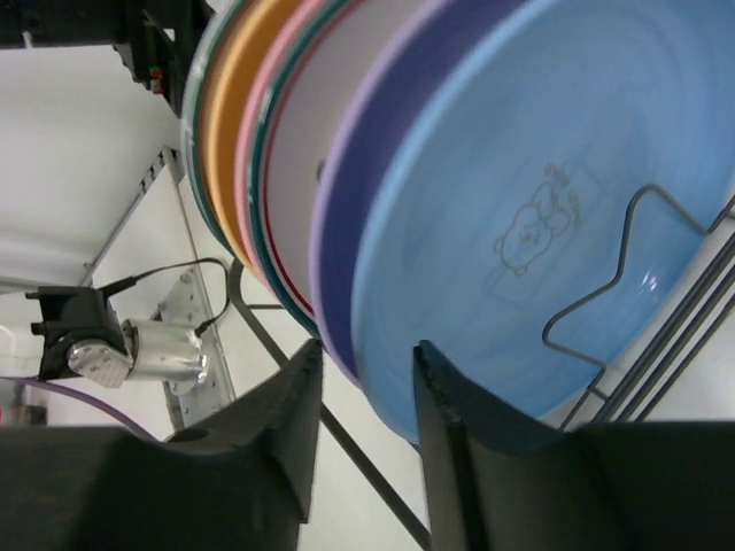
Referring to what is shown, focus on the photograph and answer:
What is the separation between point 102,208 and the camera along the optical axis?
0.747 meters

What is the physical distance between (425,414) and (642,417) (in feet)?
0.604

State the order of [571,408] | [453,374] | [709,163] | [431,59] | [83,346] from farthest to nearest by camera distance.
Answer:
1. [83,346]
2. [571,408]
3. [709,163]
4. [431,59]
5. [453,374]

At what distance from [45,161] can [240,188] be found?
63.5 centimetres

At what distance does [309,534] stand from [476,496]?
37.7 centimetres

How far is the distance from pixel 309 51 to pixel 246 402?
132 mm

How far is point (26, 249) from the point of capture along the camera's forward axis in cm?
74.5

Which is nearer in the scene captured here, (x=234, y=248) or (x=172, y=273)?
(x=234, y=248)

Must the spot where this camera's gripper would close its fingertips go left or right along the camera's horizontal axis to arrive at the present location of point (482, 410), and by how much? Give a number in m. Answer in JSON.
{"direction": "right", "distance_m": 0.023}

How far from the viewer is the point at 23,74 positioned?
21.72 inches

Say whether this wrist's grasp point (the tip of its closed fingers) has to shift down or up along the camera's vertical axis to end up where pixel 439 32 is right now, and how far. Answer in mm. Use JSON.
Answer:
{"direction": "up", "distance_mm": 94}

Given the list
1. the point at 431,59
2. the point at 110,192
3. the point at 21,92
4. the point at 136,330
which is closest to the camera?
the point at 431,59

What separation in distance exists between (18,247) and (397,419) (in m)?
0.830

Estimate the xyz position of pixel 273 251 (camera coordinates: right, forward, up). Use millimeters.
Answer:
(-44, 202, 12)

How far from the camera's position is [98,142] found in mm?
656

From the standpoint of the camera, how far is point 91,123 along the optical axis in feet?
2.073

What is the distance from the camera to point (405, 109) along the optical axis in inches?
5.25

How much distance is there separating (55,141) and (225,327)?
1.289ft

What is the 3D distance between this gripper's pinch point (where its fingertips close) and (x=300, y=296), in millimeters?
74

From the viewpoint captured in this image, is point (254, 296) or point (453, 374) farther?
point (254, 296)

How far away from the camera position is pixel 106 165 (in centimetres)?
69.1

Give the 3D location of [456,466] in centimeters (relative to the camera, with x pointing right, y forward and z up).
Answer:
(1.4, 7.6, -3.2)

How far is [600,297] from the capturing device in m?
0.241

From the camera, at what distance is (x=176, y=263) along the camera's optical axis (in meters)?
0.599

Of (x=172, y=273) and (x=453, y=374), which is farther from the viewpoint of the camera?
(x=172, y=273)

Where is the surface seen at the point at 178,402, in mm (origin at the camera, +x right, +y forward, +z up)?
(-234, 540, -149)

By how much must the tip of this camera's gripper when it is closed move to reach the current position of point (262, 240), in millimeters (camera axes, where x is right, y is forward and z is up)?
(-46, 48, 40)
